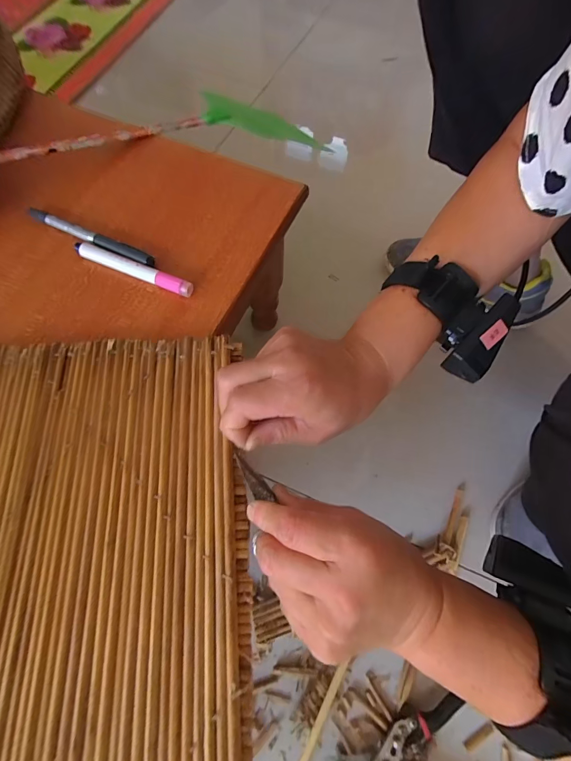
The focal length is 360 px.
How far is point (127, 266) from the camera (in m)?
0.31
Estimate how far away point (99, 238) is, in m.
0.32
